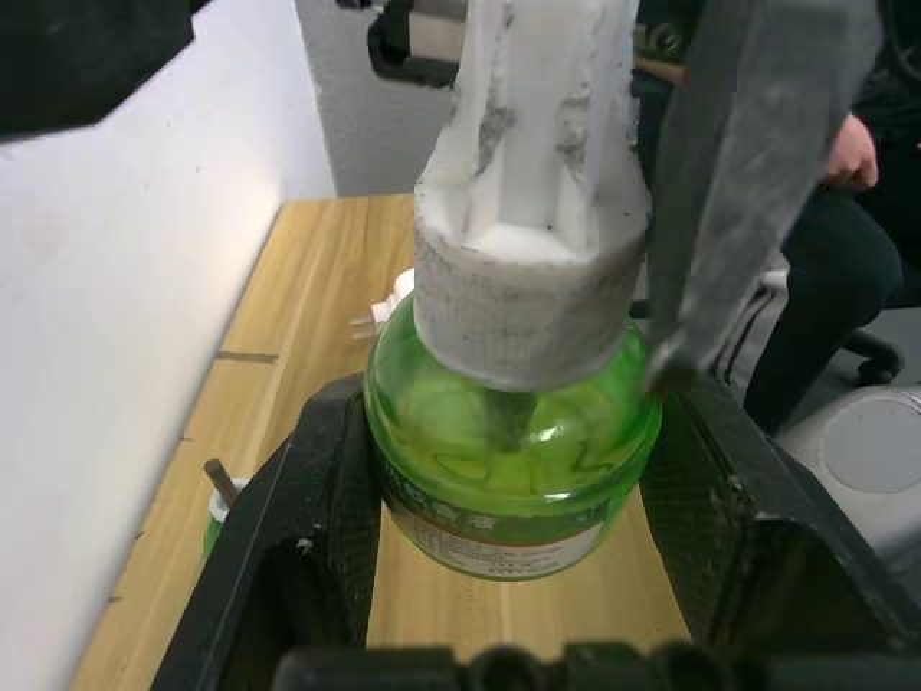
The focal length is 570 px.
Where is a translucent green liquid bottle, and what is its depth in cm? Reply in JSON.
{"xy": [511, 467], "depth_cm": 6.8}
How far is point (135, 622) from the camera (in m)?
0.282
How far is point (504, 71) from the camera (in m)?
0.055
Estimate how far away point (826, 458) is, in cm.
32.1
